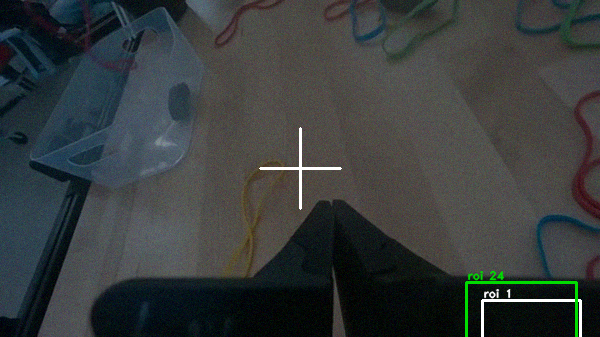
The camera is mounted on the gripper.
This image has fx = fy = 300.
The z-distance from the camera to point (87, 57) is 40 cm.
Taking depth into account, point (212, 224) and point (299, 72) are 18 cm apart.
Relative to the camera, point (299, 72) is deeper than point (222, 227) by 7 cm.
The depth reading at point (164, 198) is 31 cm.
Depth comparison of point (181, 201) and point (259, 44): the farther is point (259, 44).
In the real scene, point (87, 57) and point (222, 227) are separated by 32 cm, point to point.
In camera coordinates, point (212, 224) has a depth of 27 cm.
